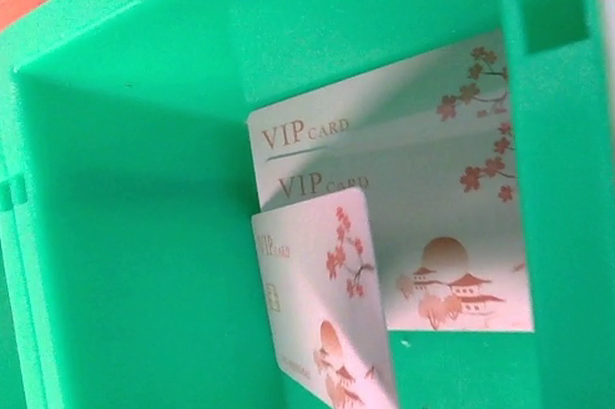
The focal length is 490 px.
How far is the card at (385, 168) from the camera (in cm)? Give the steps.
True size ≈ 7.2 cm
Edges: (374, 70), (404, 329)
Apparent size = √((404 − 374)² + (329 − 70)²) = 261 px
Depth = focal length × true size / apparent size = 490 × 7.2 / 261 = 13.5 cm
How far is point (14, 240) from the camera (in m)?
0.113
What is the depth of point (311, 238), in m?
0.121
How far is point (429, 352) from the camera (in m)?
0.147
